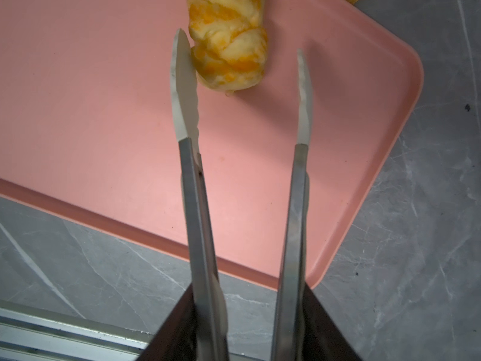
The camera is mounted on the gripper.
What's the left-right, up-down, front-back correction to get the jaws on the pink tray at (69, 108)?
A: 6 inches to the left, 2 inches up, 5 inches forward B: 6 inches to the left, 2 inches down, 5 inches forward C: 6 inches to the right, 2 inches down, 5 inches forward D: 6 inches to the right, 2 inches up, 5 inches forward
A: 6 inches to the left, 2 inches up, 5 inches forward
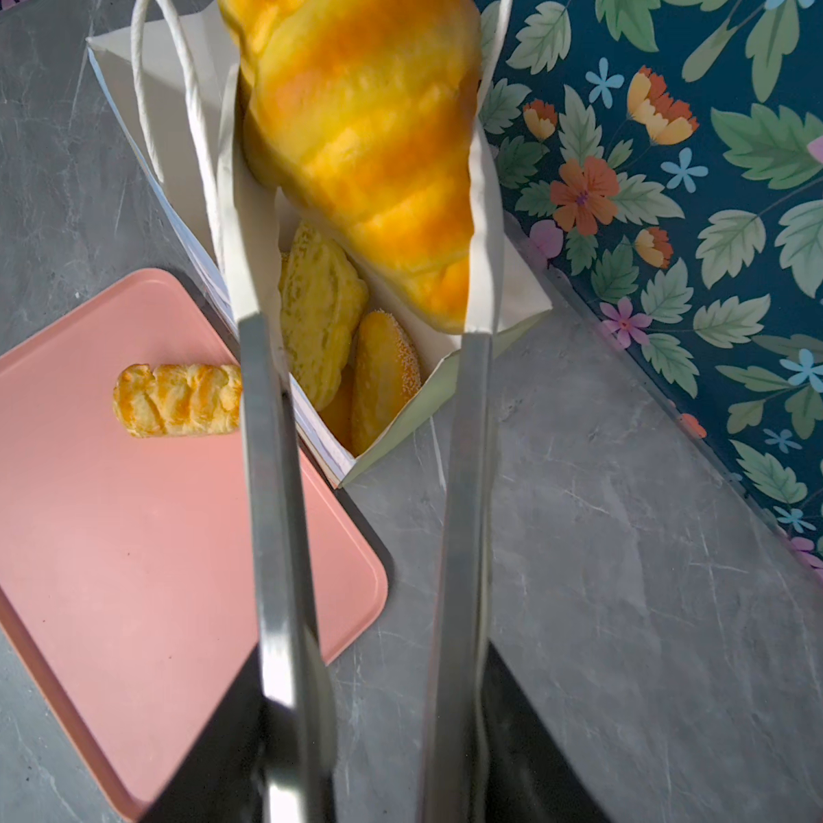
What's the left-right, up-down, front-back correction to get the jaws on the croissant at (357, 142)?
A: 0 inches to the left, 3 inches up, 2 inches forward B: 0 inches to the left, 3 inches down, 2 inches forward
A: 0 inches to the left, 3 inches up, 2 inches forward
